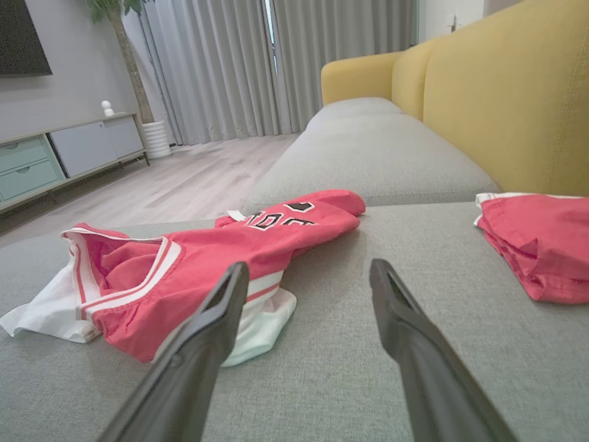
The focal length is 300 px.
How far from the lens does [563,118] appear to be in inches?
18.82

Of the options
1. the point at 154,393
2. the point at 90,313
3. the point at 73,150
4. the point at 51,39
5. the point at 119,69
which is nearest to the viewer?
the point at 154,393

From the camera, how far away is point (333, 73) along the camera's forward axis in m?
2.657

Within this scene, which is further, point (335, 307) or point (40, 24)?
point (40, 24)

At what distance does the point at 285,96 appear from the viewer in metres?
3.641

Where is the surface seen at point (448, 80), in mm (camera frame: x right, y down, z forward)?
(536, -489, 1062)

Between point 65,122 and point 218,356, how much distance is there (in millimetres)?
3282

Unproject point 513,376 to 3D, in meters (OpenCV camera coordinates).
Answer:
(0.138, 0.098, 0.176)

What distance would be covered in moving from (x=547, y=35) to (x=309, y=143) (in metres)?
0.659

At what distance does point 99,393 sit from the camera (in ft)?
0.690

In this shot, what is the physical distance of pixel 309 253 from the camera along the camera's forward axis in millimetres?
331

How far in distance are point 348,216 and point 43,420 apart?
30.2 cm

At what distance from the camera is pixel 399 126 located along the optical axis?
111.9 centimetres

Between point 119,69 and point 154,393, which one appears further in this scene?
point 119,69

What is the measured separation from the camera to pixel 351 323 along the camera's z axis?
0.231m

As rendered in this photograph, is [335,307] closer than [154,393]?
No

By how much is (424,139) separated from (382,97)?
6.276 feet

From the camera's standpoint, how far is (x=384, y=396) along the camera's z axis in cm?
17.8

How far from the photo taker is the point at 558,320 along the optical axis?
20.8 cm

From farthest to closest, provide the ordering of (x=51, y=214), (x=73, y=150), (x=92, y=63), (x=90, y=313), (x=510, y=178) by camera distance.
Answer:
(x=92, y=63) > (x=73, y=150) > (x=51, y=214) > (x=510, y=178) > (x=90, y=313)

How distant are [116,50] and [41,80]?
1043 mm

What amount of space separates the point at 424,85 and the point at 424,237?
1417 mm

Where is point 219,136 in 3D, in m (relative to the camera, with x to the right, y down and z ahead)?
(-0.945, -1.066, 3.972)
